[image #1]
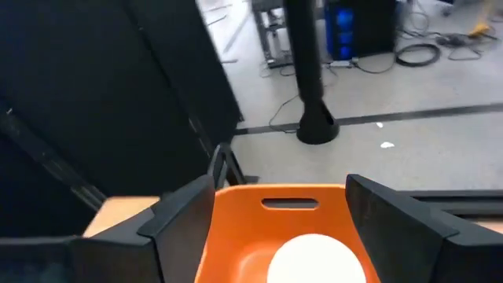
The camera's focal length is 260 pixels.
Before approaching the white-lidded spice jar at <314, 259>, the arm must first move 1.9 cm to the right and 3.8 cm down.
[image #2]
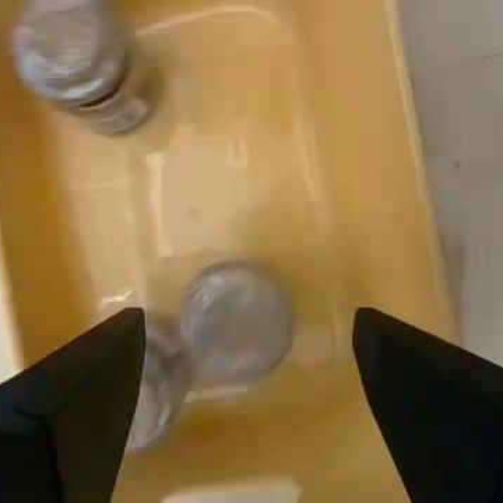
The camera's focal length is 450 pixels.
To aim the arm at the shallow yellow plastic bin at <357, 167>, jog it 4.7 cm to the right and 2.9 cm up.
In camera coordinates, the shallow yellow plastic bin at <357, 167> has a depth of 17.1 cm.
